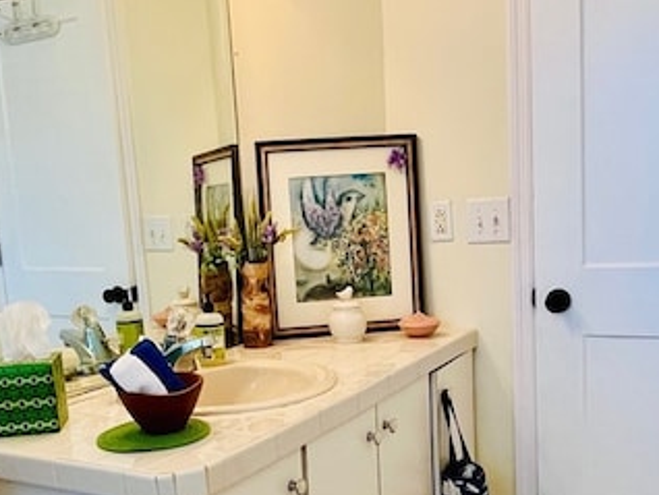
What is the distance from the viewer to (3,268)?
1627mm

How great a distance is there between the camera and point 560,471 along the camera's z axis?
2.23 m

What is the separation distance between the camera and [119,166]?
194cm

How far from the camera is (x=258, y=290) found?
2229 millimetres

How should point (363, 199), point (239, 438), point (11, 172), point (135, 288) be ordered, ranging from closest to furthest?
1. point (239, 438)
2. point (11, 172)
3. point (135, 288)
4. point (363, 199)

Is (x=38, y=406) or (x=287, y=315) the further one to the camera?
(x=287, y=315)

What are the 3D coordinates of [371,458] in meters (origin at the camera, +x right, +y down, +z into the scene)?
(0.10, 0.48, 1.76)

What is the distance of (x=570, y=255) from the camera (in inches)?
85.3

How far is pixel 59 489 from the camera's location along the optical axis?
1.34 m

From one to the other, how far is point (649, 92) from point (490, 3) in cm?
50

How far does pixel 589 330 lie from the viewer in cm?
216

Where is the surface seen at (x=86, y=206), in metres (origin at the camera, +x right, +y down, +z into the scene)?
(-0.57, -0.09, 1.84)

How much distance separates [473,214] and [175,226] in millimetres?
842

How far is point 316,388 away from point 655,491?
3.49 ft

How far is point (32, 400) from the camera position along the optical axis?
4.78ft

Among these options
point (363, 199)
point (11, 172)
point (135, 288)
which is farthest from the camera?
point (363, 199)

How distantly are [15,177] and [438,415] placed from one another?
1.20 metres

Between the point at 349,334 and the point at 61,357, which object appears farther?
the point at 349,334

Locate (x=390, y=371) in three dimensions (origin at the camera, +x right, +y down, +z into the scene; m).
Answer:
(0.14, 0.30, 1.86)

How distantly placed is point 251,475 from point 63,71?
1.03 metres

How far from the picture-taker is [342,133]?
2375 mm

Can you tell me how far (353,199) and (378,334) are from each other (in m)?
0.40

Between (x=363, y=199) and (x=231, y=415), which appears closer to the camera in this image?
(x=231, y=415)
